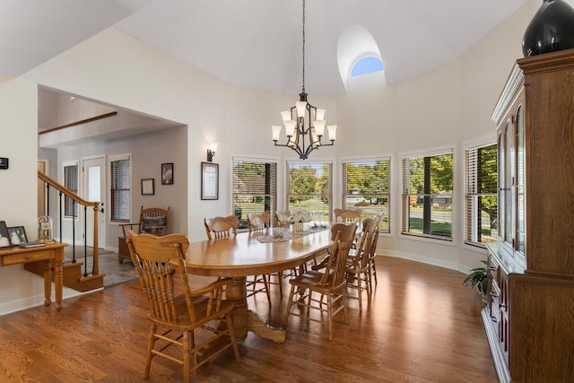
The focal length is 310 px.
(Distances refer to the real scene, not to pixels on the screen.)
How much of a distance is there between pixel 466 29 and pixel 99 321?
600cm

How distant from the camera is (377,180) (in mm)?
6246

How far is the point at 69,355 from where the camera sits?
2379 mm

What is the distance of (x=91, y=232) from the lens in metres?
7.13

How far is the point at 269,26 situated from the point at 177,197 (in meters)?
3.46

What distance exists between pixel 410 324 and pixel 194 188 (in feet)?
13.1

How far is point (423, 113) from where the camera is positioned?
554 cm

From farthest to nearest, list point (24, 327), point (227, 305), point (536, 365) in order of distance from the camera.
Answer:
point (24, 327)
point (227, 305)
point (536, 365)

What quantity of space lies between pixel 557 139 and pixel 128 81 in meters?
4.76

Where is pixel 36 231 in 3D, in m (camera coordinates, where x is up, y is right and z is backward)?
(-0.45, -2.80, -3.46)

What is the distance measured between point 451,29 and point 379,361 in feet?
15.8

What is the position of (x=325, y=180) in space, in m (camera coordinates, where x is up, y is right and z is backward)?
(0.23, 0.83, -6.73)

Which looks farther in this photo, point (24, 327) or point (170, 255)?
point (24, 327)

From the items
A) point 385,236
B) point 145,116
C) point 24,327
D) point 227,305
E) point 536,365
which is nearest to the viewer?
point 536,365

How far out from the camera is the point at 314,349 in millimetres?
2451

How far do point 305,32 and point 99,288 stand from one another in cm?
533

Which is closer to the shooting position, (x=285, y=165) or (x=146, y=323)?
(x=146, y=323)

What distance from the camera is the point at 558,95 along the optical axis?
5.59 ft

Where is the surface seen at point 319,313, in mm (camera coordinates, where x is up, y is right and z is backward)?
(-1261, 338, -3193)

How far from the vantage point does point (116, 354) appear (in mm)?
2379

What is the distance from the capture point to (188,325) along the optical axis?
1935mm

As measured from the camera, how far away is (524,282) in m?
1.73
